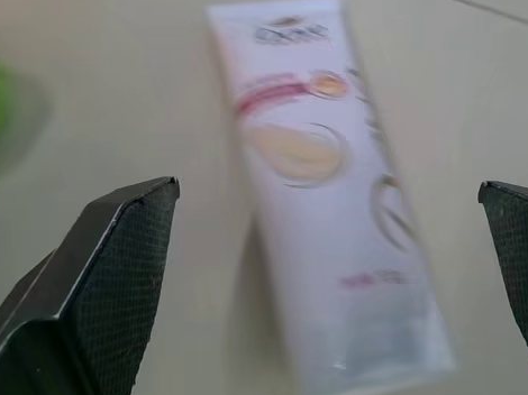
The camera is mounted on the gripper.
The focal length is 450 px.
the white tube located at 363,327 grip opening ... 5 centimeters
